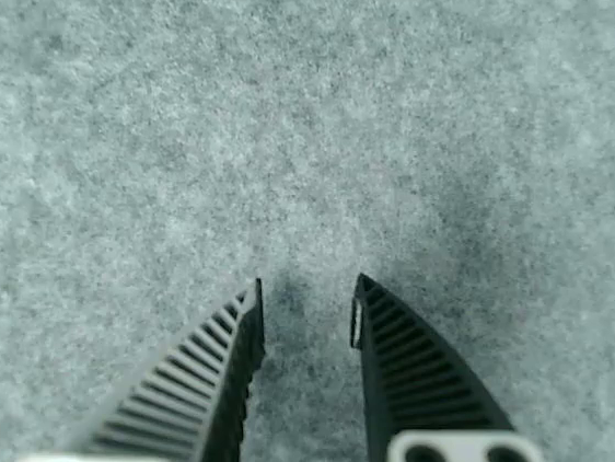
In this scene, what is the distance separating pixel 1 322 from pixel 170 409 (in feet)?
0.20

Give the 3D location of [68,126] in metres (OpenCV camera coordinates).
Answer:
(-0.060, -0.026, 0.126)

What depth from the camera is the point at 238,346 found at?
0.340 ft

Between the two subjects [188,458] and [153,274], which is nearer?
[188,458]

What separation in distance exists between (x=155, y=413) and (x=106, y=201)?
63mm

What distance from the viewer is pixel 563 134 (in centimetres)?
14.7

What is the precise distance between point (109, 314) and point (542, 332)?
122 mm

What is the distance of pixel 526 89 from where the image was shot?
5.71 inches

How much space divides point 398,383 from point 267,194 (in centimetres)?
6.2

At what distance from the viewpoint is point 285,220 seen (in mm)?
135

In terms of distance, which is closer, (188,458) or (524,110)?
(188,458)

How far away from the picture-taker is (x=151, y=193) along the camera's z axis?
5.07 inches

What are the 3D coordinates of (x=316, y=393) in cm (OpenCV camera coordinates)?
(0.3, 4.5, 13.8)

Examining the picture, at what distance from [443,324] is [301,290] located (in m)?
0.04

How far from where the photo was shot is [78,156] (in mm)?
126

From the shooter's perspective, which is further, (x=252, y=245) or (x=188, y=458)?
(x=252, y=245)

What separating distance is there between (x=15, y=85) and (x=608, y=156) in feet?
0.54

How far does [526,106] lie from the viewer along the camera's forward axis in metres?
0.14

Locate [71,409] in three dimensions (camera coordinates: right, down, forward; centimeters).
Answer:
(-5.9, 4.5, 12.4)

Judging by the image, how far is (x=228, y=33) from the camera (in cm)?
13.1

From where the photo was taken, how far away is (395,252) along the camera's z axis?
5.52 inches
